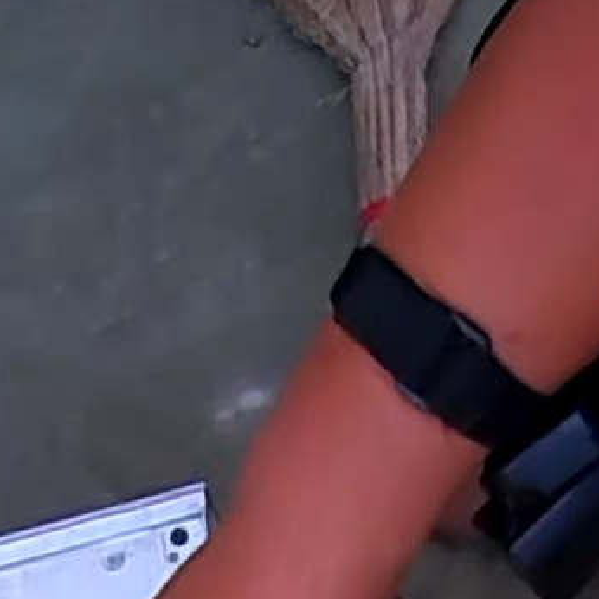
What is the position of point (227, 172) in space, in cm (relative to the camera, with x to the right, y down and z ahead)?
(-5.8, -10.3, 97.6)

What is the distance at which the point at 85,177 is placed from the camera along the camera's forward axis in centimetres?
100.7

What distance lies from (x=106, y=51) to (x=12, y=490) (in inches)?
15.83

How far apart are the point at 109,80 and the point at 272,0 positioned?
6.22 inches

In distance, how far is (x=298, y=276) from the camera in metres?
0.901

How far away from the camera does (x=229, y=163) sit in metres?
0.979

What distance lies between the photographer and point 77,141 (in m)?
1.024

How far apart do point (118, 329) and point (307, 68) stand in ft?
0.866

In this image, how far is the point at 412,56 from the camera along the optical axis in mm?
992

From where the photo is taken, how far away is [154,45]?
3.473ft

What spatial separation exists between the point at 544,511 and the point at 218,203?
63.5 cm

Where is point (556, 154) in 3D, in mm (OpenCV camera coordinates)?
(67, -38, 316)

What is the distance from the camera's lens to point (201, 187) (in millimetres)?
974

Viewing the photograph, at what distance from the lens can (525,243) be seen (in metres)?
0.321

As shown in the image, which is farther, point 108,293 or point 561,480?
point 108,293

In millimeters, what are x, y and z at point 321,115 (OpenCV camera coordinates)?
(17, -148, 964)

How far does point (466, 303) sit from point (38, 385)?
625mm

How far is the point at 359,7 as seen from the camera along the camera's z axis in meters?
1.017

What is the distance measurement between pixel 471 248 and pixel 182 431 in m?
0.565

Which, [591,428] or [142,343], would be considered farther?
[142,343]

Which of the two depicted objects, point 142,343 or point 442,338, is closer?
point 442,338
